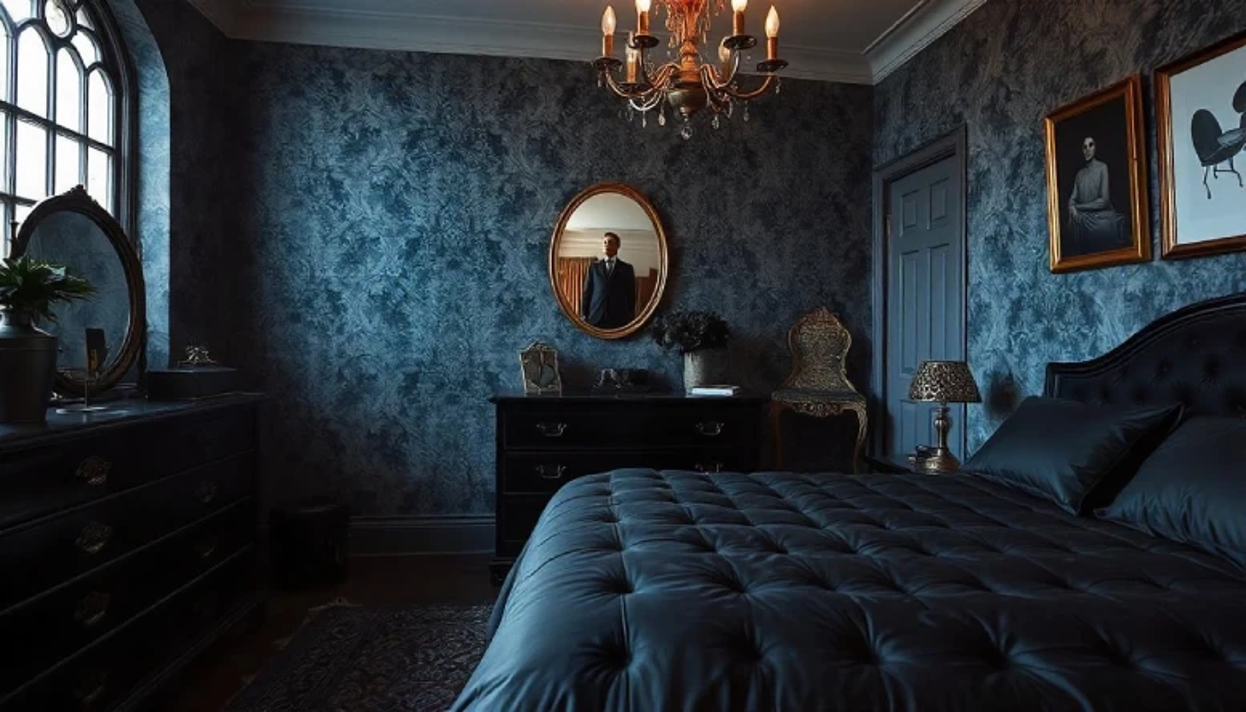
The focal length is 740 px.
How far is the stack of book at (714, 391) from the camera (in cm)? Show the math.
Edge pixels: (688, 391), (740, 390)
Physical span ≈ 25.9 cm
Span in pixels = √((740 − 688)² + (391 − 390)²) = 52 px
Depth = focal length × physical span ÷ span in pixels = 740 × 25.9 ÷ 52 = 368.6 cm
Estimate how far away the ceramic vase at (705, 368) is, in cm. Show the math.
Edge pixels: (690, 352), (690, 393)
Physical span ≈ 21.4 cm
Span in pixels = 393 − 352 = 41 px
Depth = focal length × physical span ÷ span in pixels = 740 × 21.4 ÷ 41 = 386.2 cm
